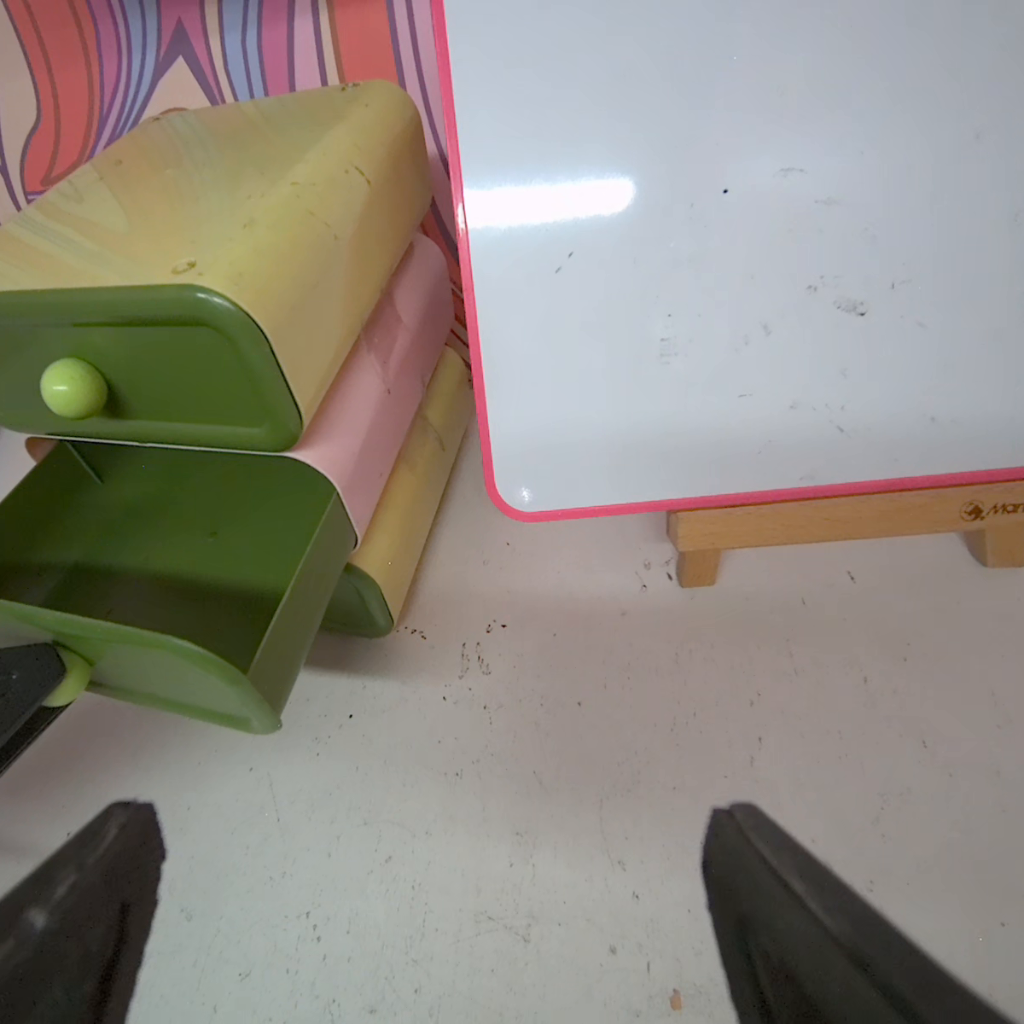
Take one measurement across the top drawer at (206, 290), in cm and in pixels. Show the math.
Real size ≈ 26.0 cm
Edge pixels: (13, 428), (422, 138)
Apparent size = sqrt((422 - 13)^2 + (428 - 138)^2) = 501 px
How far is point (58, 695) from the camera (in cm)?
24.4
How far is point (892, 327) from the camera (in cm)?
28.2
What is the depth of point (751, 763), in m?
0.280
